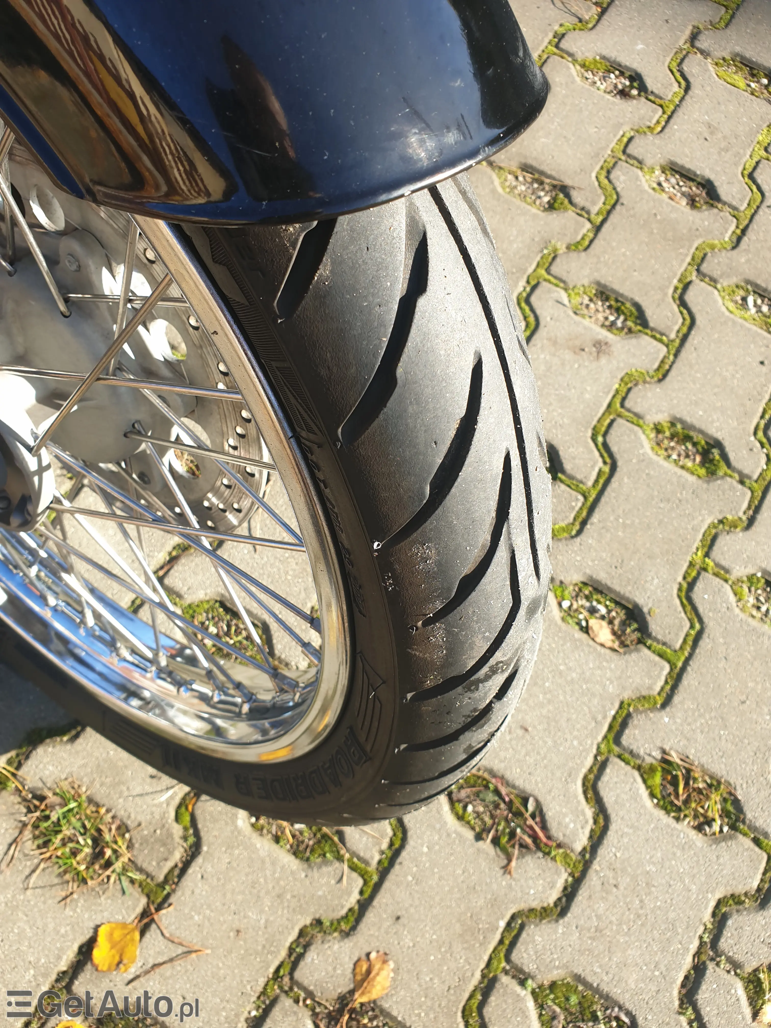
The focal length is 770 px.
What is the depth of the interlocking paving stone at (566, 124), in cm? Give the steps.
Opposite edges: (640, 98), (578, 208)
Real size ≈ 15.8 cm
Size in pixels = √((640 - 578)² + (208 - 98)²) = 126 px
Distance from the camera = focal length × real size / size in pixels = 770 × 15.8 / 126 = 96.6 cm
